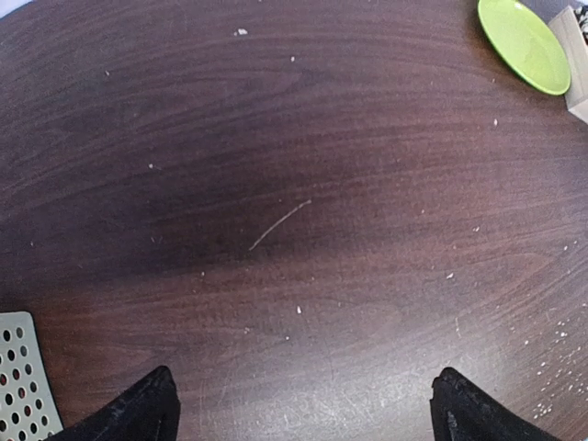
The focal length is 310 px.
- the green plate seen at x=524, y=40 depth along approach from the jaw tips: 28 centimetres
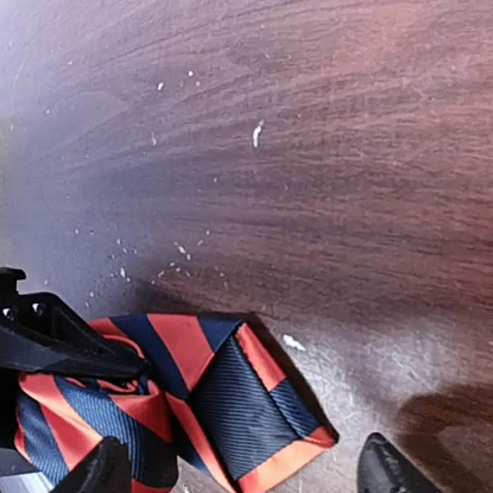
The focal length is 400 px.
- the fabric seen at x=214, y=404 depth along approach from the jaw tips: 4 centimetres
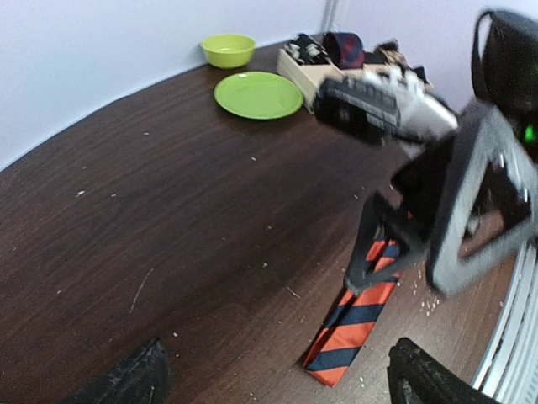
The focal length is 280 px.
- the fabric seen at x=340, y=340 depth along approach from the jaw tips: 11 centimetres
